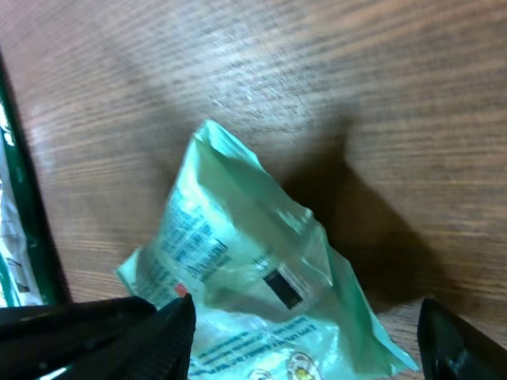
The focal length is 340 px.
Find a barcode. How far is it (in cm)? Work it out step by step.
Pixel: (275, 280)
Opposite edges: (270, 274), (296, 304)
Size in the image = sqrt((296 - 270)**2 + (304 - 274)**2) = 40 px
Actual size ~ 1.0 cm
Depth = focal length * actual size / size in the image = 340 * 1.0 / 40 = 8.5 cm
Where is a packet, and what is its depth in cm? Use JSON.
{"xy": [240, 252], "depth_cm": 8.7}
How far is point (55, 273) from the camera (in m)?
0.227
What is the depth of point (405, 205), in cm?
10.0
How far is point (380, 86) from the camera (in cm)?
9.5
